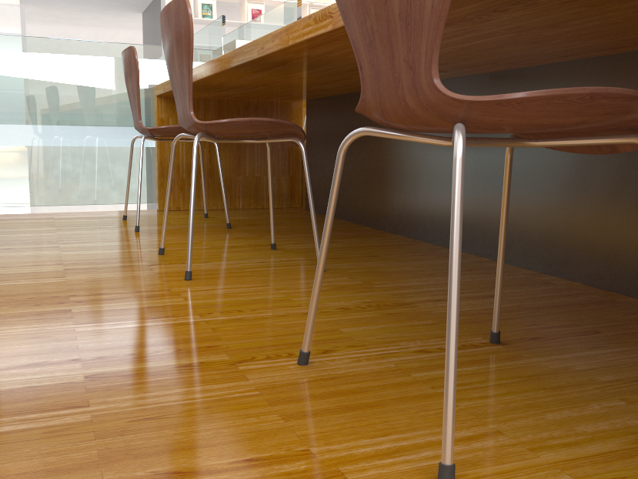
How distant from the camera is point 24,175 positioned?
3132mm

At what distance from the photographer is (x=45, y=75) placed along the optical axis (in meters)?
3.12

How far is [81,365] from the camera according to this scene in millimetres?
1043

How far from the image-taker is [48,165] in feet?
10.4

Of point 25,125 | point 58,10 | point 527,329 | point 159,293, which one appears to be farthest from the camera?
point 58,10

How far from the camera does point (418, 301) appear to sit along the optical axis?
4.95 ft

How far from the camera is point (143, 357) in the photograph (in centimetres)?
109

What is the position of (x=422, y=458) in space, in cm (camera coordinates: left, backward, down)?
(-11, -75, 24)

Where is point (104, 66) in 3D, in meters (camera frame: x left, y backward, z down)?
(1.01, -3.23, -0.82)

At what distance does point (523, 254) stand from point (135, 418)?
137 centimetres

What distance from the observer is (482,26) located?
49.6 inches

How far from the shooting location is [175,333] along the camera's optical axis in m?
1.23

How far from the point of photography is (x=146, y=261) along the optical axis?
1957 mm

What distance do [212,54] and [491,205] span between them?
1934 millimetres

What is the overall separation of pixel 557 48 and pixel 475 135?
0.61 metres

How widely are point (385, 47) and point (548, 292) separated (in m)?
0.99

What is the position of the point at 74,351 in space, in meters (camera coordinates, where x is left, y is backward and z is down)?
(0.40, -1.11, 0.18)

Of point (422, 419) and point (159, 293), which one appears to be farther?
point (159, 293)

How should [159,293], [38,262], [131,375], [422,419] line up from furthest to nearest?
1. [38,262]
2. [159,293]
3. [131,375]
4. [422,419]

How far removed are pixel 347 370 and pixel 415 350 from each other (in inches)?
6.4

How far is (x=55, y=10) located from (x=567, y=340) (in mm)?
11146

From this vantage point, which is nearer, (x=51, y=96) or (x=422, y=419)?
(x=422, y=419)

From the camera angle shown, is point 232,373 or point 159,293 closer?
point 232,373
